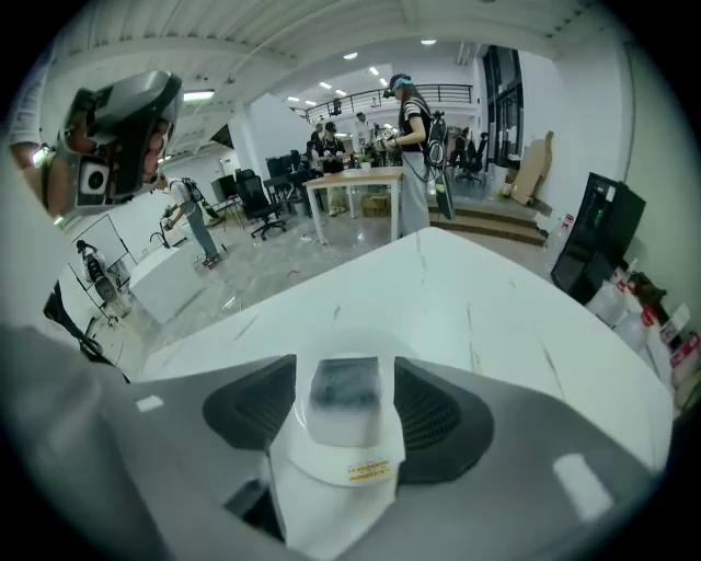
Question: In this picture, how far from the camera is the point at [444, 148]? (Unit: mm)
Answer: 1013

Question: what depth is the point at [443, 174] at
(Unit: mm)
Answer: 1133

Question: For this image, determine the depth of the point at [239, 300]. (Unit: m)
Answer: 1.510

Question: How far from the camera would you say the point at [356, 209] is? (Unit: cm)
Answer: 307.4

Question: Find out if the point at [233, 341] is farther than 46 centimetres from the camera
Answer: no

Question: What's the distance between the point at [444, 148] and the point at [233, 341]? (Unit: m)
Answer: 1.677

